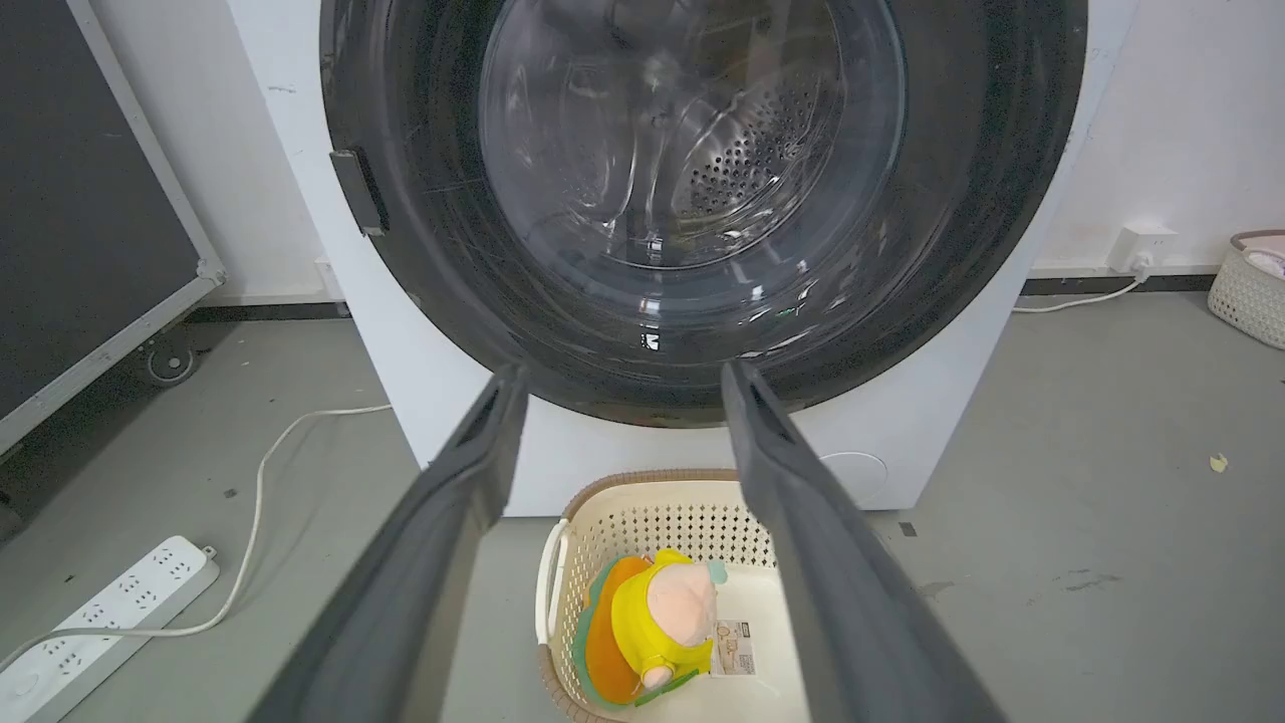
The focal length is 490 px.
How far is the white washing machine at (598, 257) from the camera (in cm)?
41.1
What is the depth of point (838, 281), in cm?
39.3
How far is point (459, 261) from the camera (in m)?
0.386
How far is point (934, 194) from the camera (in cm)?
33.8
